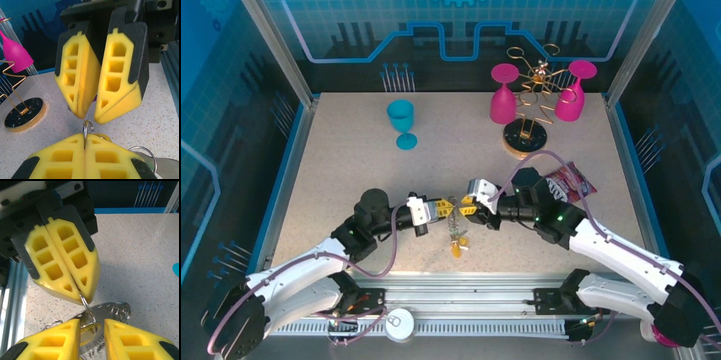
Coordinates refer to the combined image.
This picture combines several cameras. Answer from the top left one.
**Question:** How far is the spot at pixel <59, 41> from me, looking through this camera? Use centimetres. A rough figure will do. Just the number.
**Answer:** 12

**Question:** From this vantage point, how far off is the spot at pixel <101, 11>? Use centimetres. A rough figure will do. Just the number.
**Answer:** 11

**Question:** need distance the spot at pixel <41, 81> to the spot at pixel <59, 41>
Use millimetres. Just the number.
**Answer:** 650

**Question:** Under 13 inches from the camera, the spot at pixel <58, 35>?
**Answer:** No.

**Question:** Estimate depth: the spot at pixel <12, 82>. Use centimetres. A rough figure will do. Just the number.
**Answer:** 76

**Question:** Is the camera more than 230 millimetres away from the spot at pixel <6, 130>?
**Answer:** Yes.

